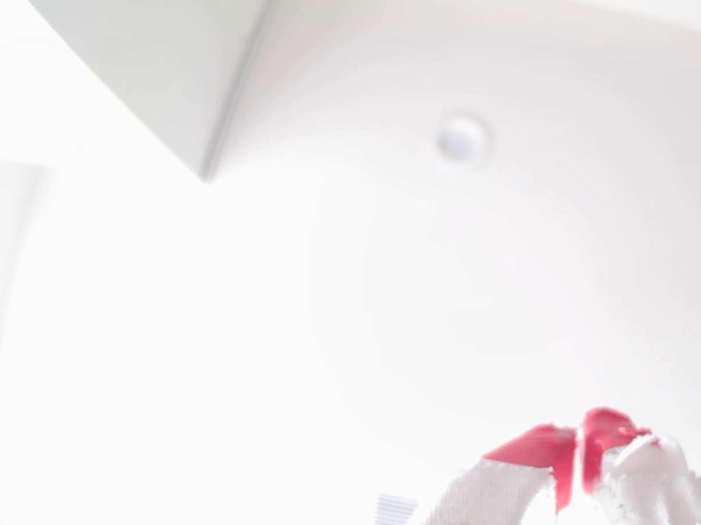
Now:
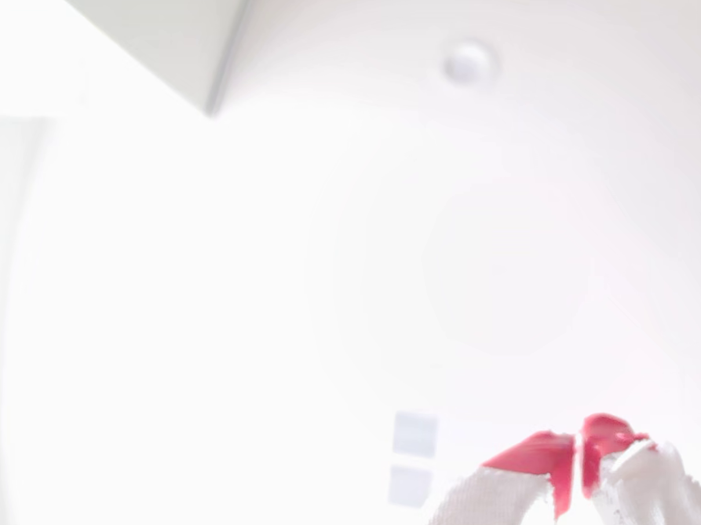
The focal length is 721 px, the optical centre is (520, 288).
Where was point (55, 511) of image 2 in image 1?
out of view
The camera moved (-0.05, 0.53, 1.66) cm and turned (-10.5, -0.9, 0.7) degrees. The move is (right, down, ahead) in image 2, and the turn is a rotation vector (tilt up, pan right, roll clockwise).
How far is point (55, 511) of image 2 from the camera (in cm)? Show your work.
In image 1: out of view, so can't triangulate
Depth ~ 43.7 cm
